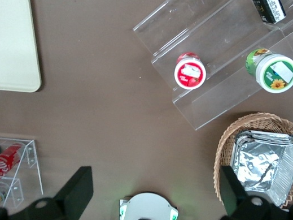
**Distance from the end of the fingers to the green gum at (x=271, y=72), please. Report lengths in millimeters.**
235 mm

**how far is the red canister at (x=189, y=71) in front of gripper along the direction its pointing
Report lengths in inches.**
9.5 in

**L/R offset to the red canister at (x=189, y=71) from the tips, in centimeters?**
4.2 cm to the right

